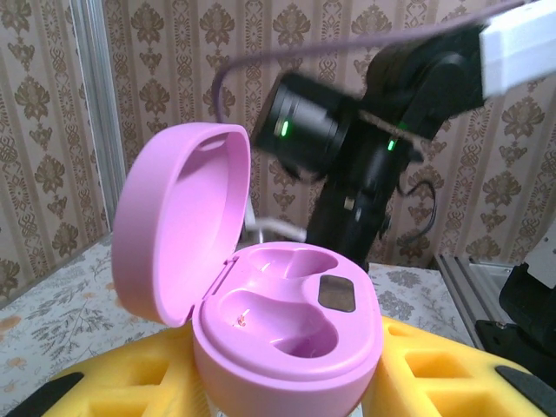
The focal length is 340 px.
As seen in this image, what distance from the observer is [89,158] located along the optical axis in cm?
72.3

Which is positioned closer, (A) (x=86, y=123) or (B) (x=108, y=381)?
(B) (x=108, y=381)

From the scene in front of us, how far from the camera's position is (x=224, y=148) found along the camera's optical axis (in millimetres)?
93

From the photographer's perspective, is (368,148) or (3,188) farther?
(3,188)

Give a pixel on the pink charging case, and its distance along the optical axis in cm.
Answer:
(287, 339), 7.1 cm

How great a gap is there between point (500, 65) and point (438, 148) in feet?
1.375

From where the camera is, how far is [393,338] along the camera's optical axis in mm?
73

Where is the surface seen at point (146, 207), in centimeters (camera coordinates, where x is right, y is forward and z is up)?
(-2.1, 5.4, 0.0)

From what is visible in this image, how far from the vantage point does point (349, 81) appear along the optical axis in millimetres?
627

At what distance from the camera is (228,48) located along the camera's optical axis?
0.642 metres

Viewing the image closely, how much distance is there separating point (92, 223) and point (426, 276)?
2.337 ft

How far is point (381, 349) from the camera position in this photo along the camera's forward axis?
0.066m

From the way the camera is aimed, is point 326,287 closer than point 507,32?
Yes

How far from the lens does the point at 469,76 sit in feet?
0.759

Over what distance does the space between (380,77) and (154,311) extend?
9.93 inches

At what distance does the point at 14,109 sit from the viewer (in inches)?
21.44

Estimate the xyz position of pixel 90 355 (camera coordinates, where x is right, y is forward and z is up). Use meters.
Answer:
(-0.249, 0.438, -0.192)
